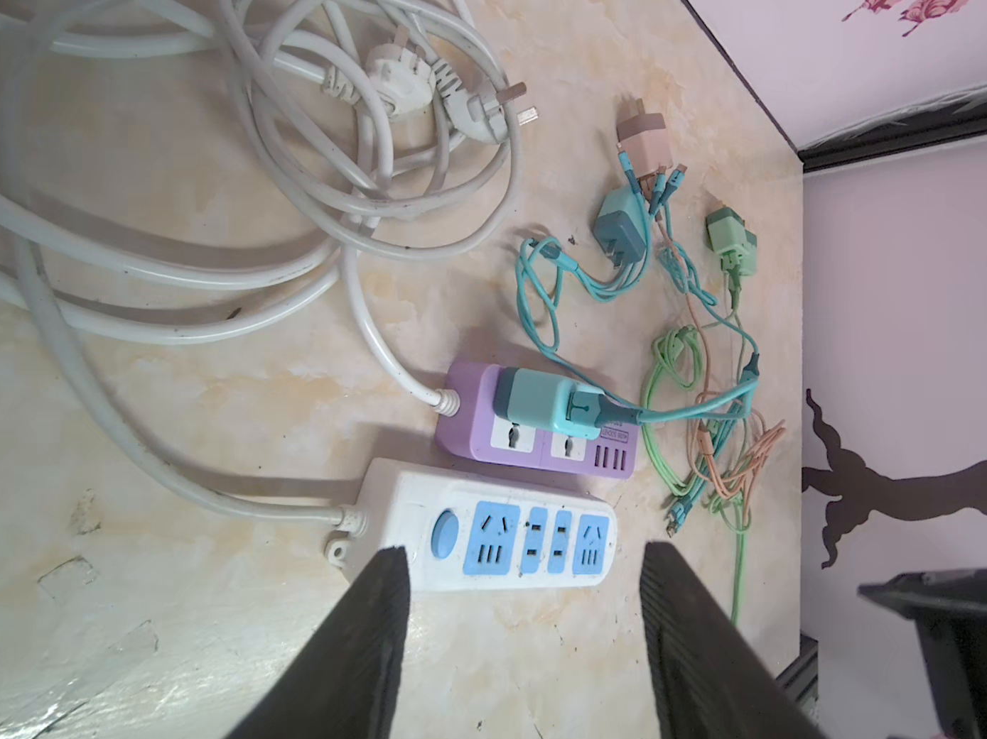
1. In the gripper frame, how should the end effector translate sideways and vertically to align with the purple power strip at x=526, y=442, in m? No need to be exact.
right 0.01 m and down 0.10 m
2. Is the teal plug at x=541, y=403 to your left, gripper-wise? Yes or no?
no
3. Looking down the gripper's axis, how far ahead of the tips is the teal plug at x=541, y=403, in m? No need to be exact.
approx. 0.12 m
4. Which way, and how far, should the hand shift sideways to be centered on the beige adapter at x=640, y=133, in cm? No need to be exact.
right 10 cm
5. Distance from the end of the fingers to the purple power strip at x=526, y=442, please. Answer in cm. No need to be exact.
approx. 18 cm
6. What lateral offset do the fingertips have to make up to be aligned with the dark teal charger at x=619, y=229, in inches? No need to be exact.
right 3 in
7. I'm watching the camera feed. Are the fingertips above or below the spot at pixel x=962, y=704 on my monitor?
above
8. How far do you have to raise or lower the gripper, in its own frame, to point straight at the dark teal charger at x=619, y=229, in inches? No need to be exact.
down 1 in
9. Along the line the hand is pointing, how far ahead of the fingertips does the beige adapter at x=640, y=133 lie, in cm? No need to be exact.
approx. 35 cm
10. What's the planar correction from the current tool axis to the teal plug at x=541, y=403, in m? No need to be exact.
right 0.01 m and down 0.06 m
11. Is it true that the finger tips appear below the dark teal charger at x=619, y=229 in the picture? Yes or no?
yes
